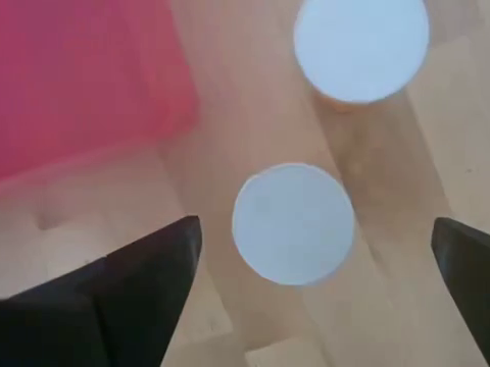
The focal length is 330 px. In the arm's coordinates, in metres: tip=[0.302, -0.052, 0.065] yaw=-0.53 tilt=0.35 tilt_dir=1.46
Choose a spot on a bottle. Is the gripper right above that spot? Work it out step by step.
Bottle: at (294, 221)
Spot straight below the gripper: (319, 232)
Gap right in the image ~ -0.009 m
Gap up in the image ~ 0.004 m
Image right, in the arm's axes = (cos(yaw), sin(yaw)) = (cos(-0.53), sin(-0.53)) = (0.863, -0.506)
Image up, in the arm's axes = (-sin(yaw), cos(yaw)) = (0.506, 0.863)
Move = gap right * image right + gap up * image up = -0.009 * (0.863, -0.506) + 0.004 * (0.506, 0.863) = (-0.006, 0.008) m
Goal = tip + move = (0.302, -0.052) + (-0.006, 0.008) = (0.296, -0.044) m
Length of the move = sqrt((-0.006)**2 + 0.008**2) = 0.010 m
Lined up (within 0.02 m)? 0.010 < 0.02, so yes
